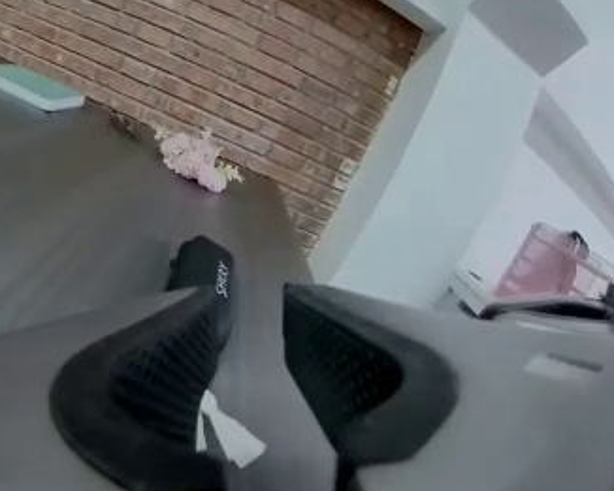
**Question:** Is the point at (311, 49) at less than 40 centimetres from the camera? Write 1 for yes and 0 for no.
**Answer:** 0

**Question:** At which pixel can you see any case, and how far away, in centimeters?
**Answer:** (206, 269), 28.3 centimetres

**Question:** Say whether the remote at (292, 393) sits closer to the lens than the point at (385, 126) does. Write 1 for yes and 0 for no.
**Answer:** no remote in view

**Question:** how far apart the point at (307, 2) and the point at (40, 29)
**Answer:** 88.4 centimetres

